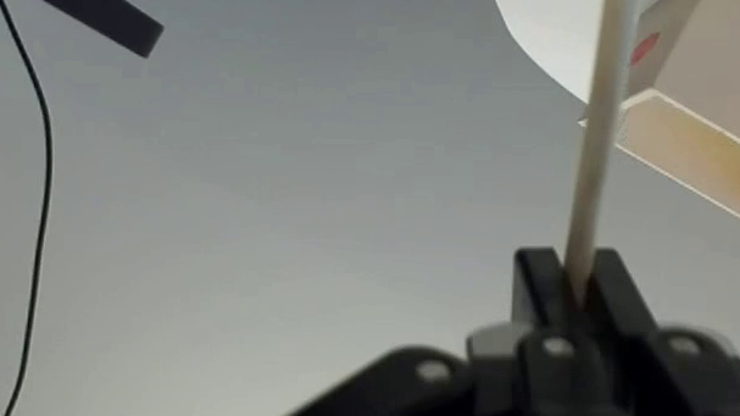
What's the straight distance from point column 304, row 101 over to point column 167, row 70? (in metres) 0.49 m
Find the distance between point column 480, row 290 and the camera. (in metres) 2.69 m
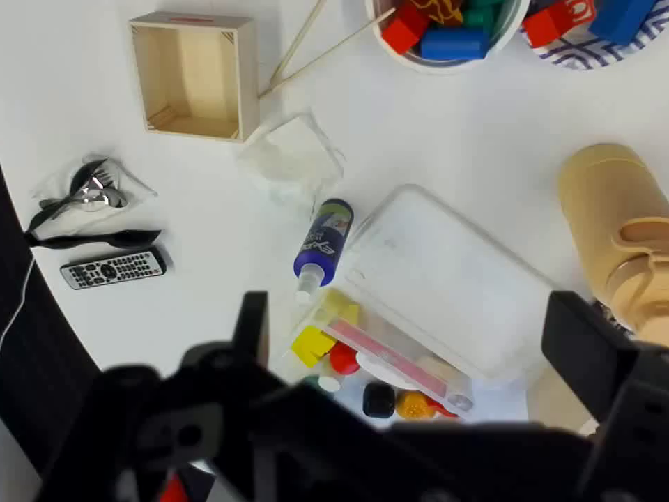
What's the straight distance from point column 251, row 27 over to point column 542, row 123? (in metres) 0.36 m
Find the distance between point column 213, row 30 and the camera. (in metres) 0.55 m
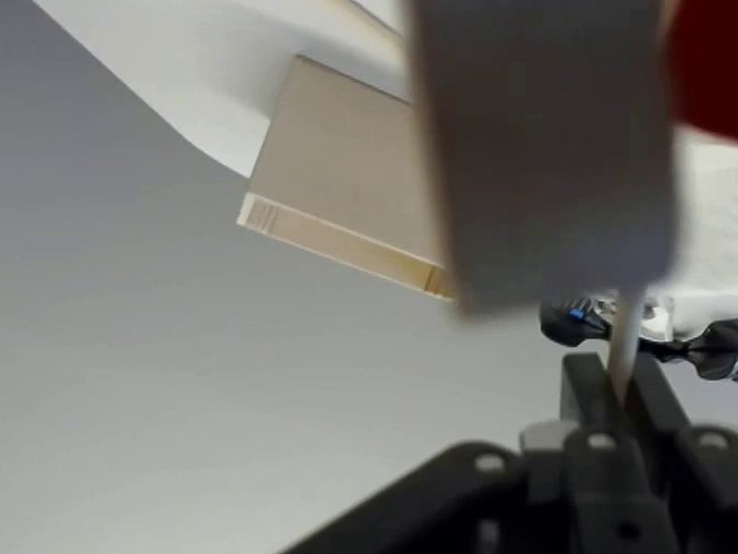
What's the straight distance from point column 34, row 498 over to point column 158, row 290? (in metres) 0.76 m
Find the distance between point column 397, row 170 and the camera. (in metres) 0.36 m
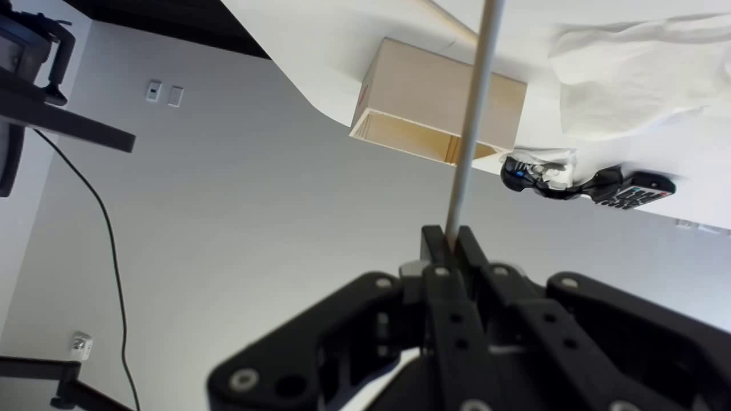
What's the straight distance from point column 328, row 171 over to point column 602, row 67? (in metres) 2.53 m
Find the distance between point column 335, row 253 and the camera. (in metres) 2.72 m
